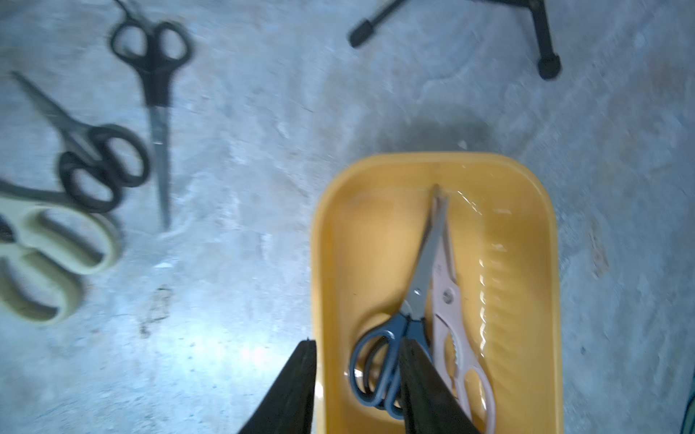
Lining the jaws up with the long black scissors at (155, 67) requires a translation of 15.9 cm left and 9.9 cm up.
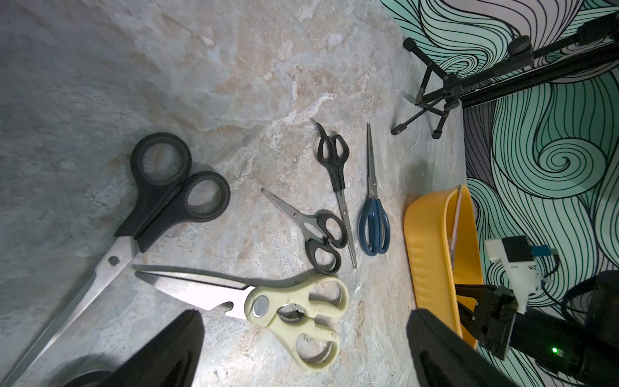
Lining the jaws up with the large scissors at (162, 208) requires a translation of 9.2 cm left and 1.9 cm up.
